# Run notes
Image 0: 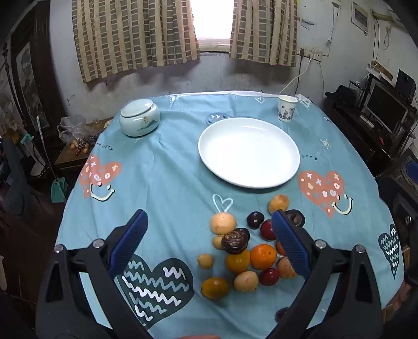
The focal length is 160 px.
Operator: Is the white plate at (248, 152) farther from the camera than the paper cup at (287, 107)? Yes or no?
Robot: no
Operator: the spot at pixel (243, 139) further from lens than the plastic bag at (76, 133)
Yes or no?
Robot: no
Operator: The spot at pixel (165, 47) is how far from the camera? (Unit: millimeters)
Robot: roughly 736mm
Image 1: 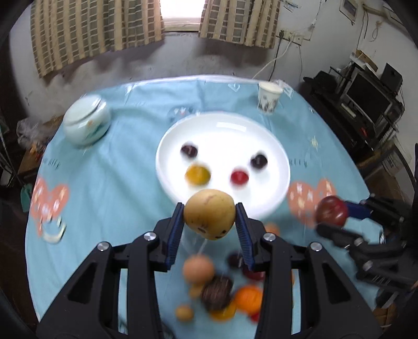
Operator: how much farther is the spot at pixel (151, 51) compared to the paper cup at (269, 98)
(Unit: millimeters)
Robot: roughly 340mm
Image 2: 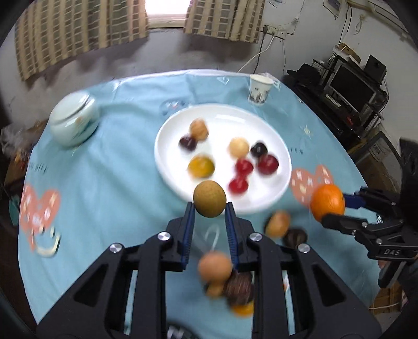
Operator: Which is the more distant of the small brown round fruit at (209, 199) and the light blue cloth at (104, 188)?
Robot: the light blue cloth
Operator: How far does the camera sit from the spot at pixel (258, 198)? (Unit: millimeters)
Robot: roughly 252mm
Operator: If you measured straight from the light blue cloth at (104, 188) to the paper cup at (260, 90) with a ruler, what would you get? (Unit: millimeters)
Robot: roughly 438mm
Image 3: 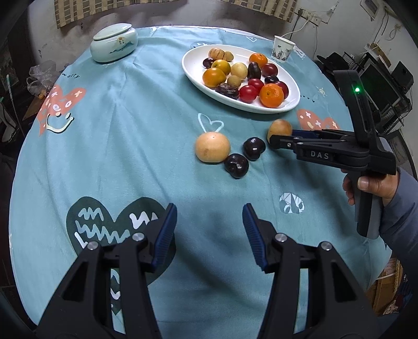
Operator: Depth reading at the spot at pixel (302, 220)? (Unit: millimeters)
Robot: roughly 194mm
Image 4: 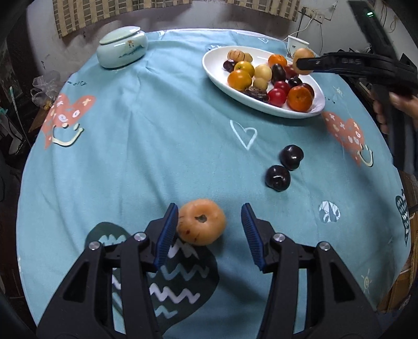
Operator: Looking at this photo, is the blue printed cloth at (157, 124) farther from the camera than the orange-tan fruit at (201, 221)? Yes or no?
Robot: yes
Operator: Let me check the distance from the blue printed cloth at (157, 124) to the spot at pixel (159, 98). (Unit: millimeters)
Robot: roughly 60mm
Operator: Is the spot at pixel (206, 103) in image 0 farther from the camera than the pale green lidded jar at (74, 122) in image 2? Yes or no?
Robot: yes
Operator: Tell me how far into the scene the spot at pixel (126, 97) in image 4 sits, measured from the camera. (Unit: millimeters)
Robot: roughly 231mm
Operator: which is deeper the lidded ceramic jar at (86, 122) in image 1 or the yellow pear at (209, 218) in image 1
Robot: the lidded ceramic jar
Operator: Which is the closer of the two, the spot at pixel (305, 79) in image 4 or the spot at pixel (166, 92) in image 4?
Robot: the spot at pixel (166, 92) in image 4
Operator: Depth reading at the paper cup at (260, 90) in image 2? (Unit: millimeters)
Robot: roughly 397mm
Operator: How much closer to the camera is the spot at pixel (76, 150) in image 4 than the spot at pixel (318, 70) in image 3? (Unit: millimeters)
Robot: 254mm
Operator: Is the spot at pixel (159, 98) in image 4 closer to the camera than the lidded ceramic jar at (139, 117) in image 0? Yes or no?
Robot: yes
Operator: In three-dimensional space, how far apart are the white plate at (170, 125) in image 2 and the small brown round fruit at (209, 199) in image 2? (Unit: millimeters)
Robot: roughly 217mm
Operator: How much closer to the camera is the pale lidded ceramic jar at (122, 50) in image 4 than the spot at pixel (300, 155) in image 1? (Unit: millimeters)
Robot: 104mm
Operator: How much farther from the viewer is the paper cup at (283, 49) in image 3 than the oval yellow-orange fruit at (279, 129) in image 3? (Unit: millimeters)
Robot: roughly 144mm
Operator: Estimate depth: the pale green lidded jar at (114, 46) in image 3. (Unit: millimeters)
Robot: roughly 253mm
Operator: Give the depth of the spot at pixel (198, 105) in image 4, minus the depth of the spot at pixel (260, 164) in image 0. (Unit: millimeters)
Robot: -147mm
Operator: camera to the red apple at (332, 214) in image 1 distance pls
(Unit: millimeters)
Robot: roughly 113mm
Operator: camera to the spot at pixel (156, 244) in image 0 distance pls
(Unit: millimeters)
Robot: roughly 251mm
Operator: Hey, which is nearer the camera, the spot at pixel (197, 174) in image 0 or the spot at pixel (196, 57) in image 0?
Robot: the spot at pixel (197, 174) in image 0
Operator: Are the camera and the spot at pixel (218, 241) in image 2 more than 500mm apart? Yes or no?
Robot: no
